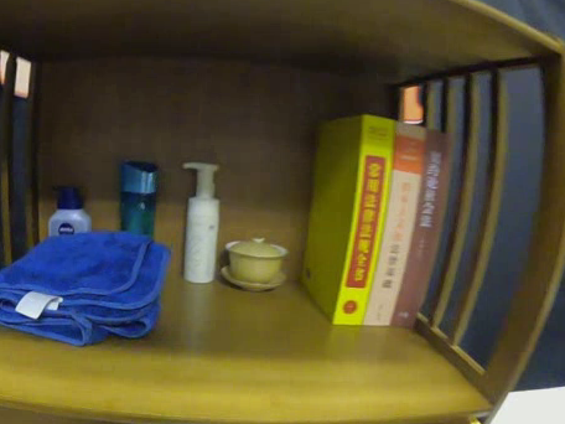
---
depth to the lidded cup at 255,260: 0.553 metres
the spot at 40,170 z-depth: 0.561 metres
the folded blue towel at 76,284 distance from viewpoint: 0.356 metres
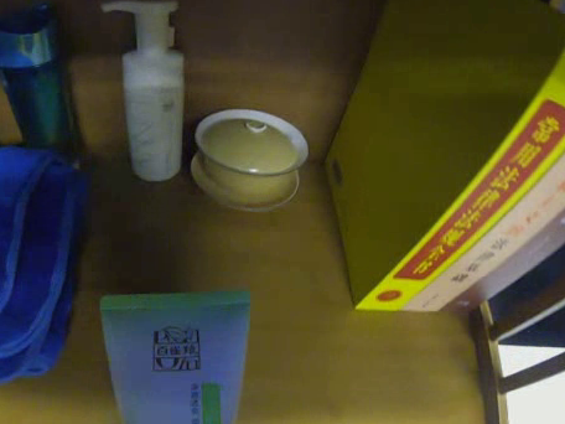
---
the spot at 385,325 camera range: 0.309 metres
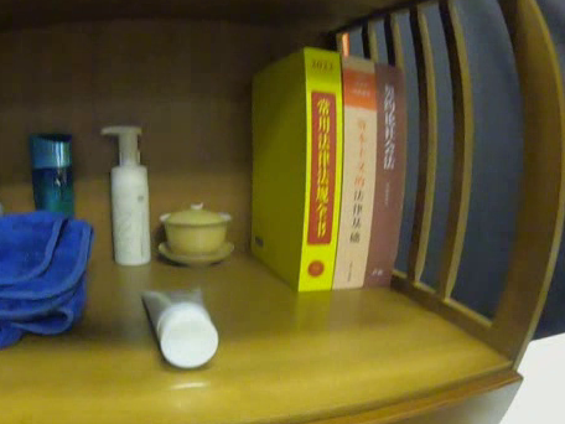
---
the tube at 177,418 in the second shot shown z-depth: 0.106 metres
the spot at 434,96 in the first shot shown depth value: 0.538 metres
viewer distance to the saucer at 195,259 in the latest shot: 0.464 metres
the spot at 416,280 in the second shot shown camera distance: 0.280 metres
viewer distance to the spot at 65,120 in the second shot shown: 0.299 metres
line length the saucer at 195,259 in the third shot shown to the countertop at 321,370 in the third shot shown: 0.256 metres
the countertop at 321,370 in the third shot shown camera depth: 0.252 metres
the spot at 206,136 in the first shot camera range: 0.608 metres
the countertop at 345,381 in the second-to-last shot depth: 0.270 metres
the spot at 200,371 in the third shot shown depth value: 0.234 metres
